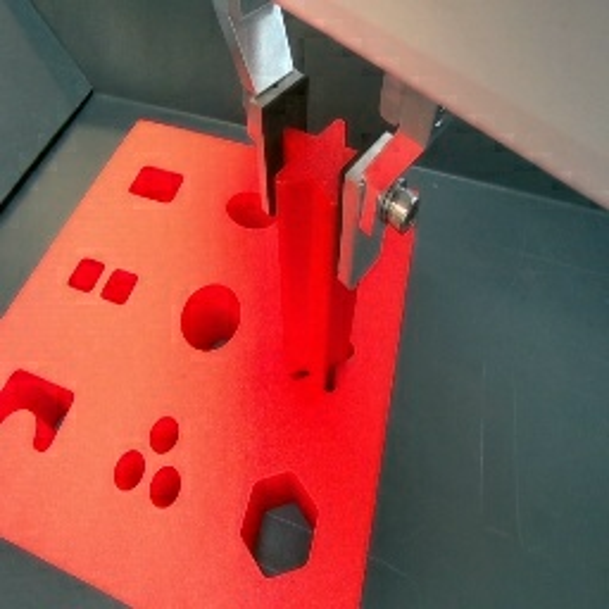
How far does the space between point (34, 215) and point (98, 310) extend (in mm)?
168

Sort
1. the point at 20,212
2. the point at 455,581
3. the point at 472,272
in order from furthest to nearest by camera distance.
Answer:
the point at 20,212
the point at 472,272
the point at 455,581

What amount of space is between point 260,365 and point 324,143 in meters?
0.105

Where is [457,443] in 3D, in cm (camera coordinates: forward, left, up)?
(23.5, -10.2, -6.7)

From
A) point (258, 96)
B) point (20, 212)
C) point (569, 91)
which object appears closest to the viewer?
point (569, 91)

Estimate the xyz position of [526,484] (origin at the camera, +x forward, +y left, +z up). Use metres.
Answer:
(0.224, -0.139, -0.082)

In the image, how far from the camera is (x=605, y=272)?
292 mm

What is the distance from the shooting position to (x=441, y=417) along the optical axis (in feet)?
0.795

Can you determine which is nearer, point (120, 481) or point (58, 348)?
point (120, 481)

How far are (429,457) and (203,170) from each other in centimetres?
21.6

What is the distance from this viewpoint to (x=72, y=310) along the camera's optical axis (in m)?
0.222

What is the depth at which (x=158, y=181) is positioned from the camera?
0.282 meters

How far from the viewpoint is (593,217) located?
12.49 inches

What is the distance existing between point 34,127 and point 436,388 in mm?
408

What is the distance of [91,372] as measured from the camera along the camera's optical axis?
20.5 cm

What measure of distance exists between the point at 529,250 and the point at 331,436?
8.81 inches

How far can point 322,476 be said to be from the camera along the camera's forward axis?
0.179m

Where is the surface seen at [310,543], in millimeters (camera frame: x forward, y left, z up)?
(211, -7, -102)

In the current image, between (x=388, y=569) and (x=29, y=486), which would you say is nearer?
(x=29, y=486)

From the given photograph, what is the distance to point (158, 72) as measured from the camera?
0.372 m

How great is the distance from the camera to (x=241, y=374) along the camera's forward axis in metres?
0.203

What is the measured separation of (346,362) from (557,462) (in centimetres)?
14.6
